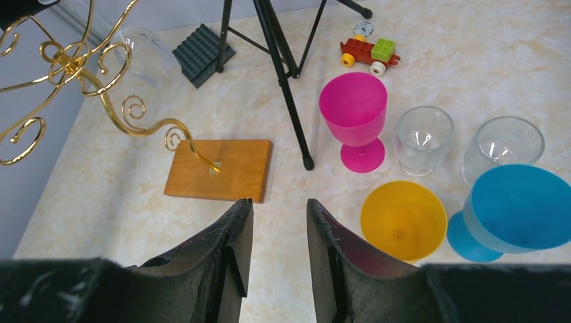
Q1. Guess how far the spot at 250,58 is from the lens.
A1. The range from the camera to the spot at 250,58 is 67.4 centimetres.

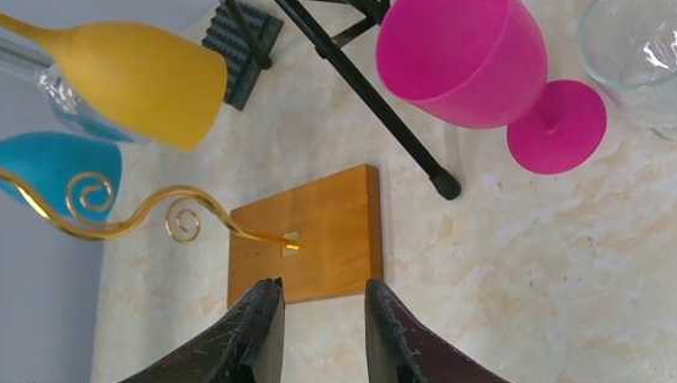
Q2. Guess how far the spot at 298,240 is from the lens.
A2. The range from the camera to the spot at 298,240 is 54.1 centimetres.

